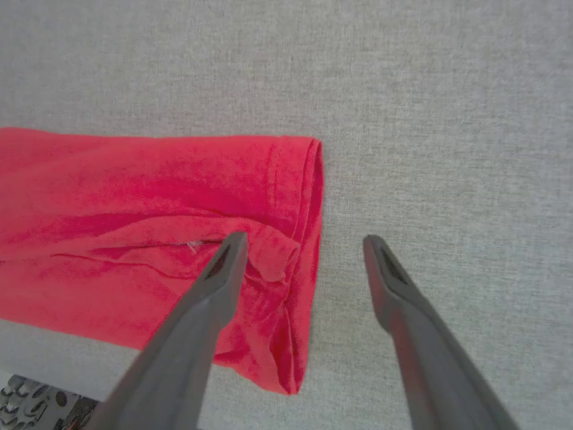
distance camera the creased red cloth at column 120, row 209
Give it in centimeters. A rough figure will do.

16 centimeters

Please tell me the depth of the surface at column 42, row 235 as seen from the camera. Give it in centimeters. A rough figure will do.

18 centimeters

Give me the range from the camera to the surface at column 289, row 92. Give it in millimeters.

154 millimeters

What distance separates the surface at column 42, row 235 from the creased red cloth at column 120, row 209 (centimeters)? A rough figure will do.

6 centimeters

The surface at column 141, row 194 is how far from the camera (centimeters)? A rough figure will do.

16 centimeters

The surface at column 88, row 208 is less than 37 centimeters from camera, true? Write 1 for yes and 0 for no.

1

